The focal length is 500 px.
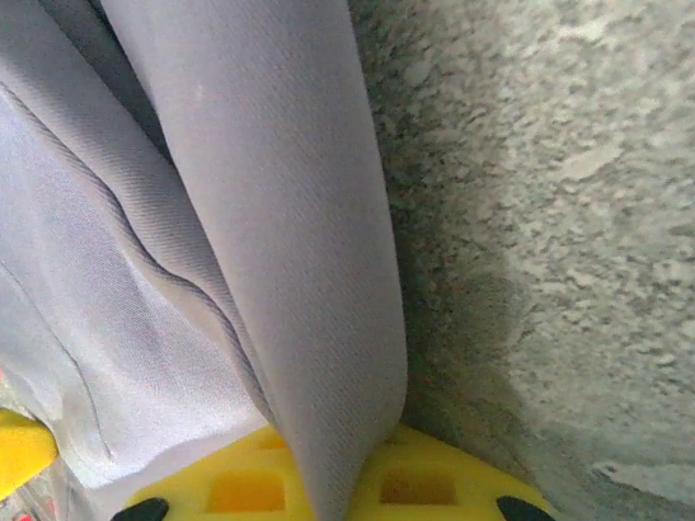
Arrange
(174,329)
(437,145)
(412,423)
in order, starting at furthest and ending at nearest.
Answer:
(174,329) > (412,423) > (437,145)

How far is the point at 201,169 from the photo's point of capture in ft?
0.205

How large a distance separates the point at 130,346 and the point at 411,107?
0.092 meters

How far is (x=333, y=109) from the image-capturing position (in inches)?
2.22

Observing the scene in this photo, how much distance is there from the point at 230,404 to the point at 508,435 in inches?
2.31

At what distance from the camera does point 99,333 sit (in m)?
0.125

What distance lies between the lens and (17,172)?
127mm

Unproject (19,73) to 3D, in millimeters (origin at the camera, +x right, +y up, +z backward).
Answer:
(-58, 33, -85)

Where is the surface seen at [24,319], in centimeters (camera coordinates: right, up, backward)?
(-11.2, -2.1, -16.7)

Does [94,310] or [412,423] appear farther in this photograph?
[94,310]

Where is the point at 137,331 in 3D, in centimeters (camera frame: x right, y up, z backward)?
(-5.0, -1.7, -11.6)

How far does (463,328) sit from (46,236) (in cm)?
11.4

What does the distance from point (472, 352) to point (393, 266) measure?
1.9 centimetres

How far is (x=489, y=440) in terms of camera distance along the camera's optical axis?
7.5 centimetres

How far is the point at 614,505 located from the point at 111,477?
6.38 inches

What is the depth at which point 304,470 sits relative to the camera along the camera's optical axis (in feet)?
0.227

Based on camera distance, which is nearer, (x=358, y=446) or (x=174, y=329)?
(x=358, y=446)

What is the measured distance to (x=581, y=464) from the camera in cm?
6.7

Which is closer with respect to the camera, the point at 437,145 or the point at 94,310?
the point at 437,145

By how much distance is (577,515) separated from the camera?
70 mm

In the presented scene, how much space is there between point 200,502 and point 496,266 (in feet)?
0.159

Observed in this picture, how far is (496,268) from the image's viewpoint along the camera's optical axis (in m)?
0.065

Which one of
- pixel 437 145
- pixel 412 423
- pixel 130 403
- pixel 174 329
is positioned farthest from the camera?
pixel 130 403
